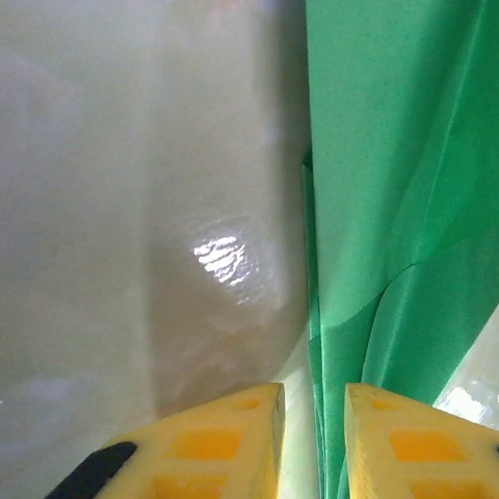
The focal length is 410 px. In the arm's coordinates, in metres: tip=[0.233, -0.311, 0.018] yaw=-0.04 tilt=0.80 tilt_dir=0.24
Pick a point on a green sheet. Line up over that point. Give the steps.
Green sheet: pixel (436, 179)
Spot straight below the gripper: (293, 364)
Offset right in the picture ≈ 0.052 m
Offset up in the picture ≈ 0.040 m
Picture right, in the arm's axes = (cos(yaw), sin(yaw)) = (cos(-0.04), sin(-0.04)) = (0.999, -0.040)
Picture up, in the arm's axes = (-sin(yaw), cos(yaw)) = (0.040, 0.999)
Move = offset right × picture right + offset up × picture up = 0.052 × (0.999, -0.040) + 0.040 × (0.040, 0.999) = (0.054, 0.038) m
Target = tip + move = (0.233, -0.311) + (0.054, 0.038) = (0.287, -0.273) m
Length of the move = √(0.054² + 0.038²) = 0.066 m
Lined up to begin with (within 0.02 m)? 0.066 ≥ 0.02, so no
